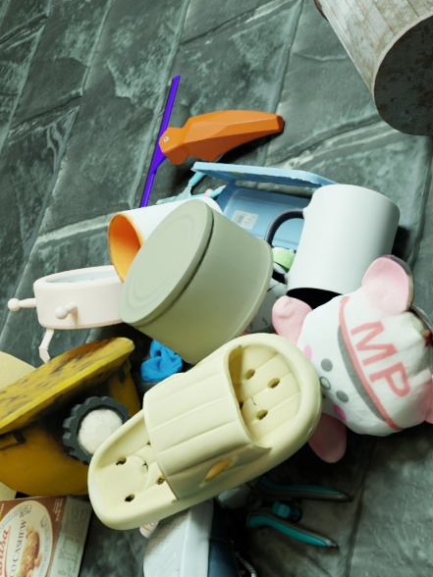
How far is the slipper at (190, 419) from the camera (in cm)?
73.2
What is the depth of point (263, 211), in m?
0.880
